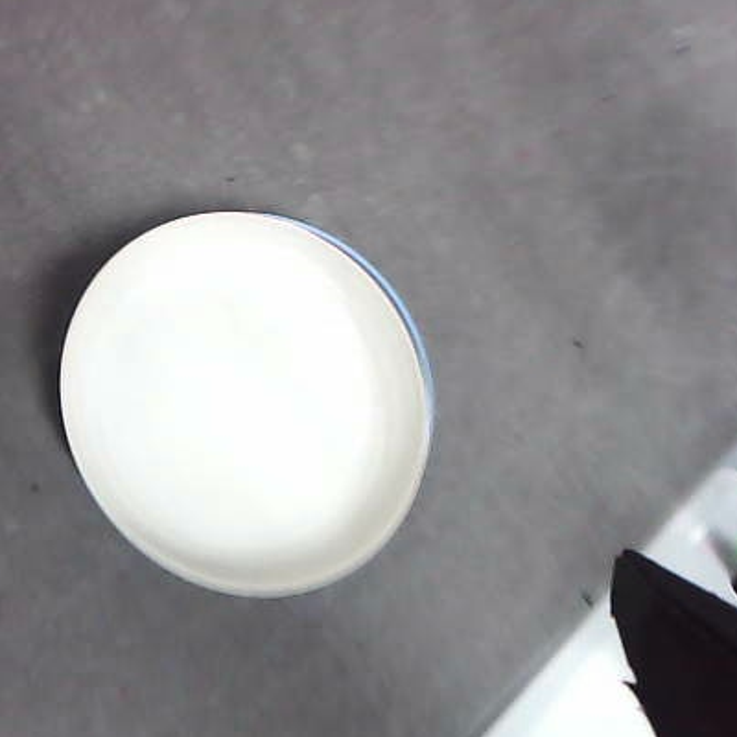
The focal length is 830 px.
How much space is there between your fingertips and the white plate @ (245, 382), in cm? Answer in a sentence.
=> From the end effector fingertips to the white plate @ (245, 382) it is 33.0 cm.
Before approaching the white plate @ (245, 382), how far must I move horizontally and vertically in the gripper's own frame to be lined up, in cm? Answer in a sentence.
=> Aligning the claw with the white plate @ (245, 382) in the gripper's frame takes 3.4 cm to the left and 8.9 cm down.
